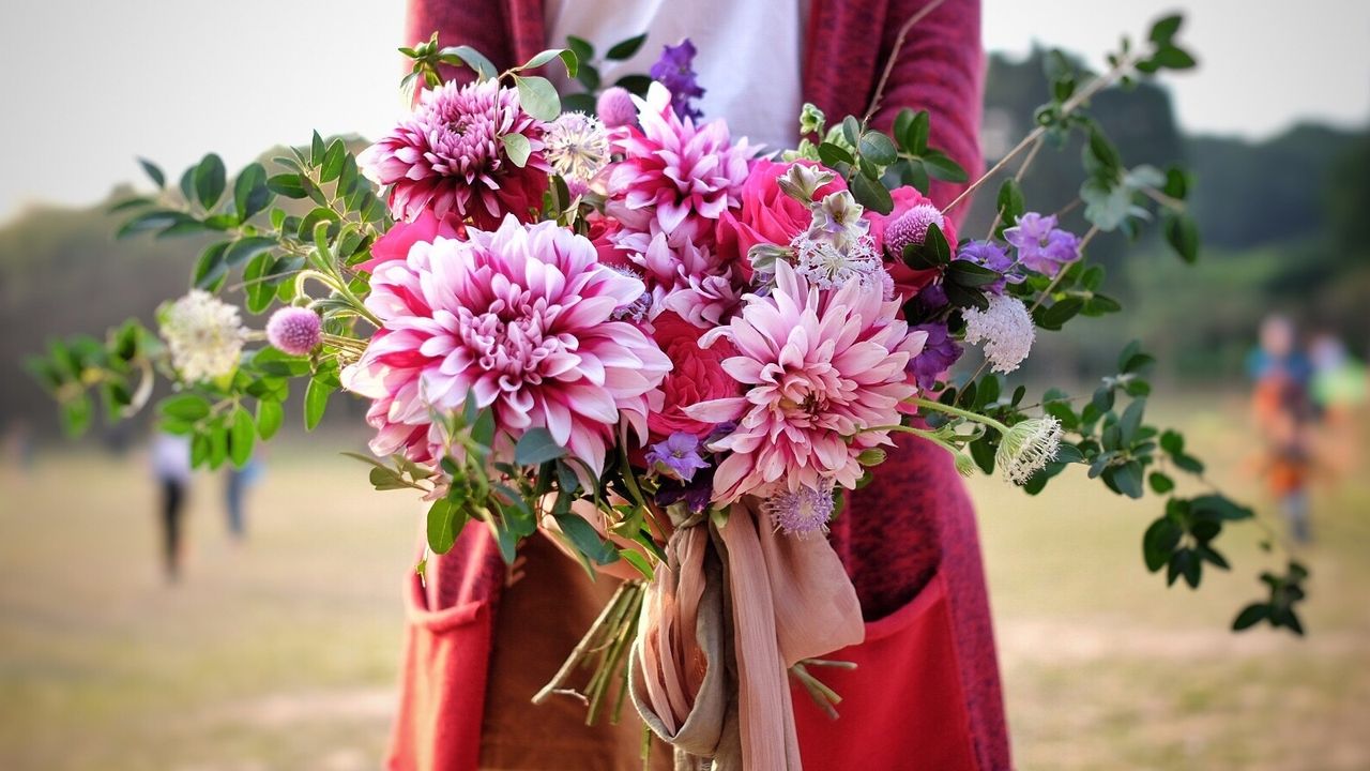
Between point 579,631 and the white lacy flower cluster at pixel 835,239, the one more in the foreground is the white lacy flower cluster at pixel 835,239.
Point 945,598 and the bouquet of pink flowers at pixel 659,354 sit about thirty-nine centimetres from each other.
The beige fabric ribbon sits eighty-six centimetres from the camera.
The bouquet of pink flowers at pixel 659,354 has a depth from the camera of seventy-nine centimetres.
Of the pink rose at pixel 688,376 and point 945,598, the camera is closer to the pink rose at pixel 688,376.
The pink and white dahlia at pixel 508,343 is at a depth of seventy-seven centimetres.
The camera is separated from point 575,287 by seventy-nine centimetres.
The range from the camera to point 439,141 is eighty-five centimetres.
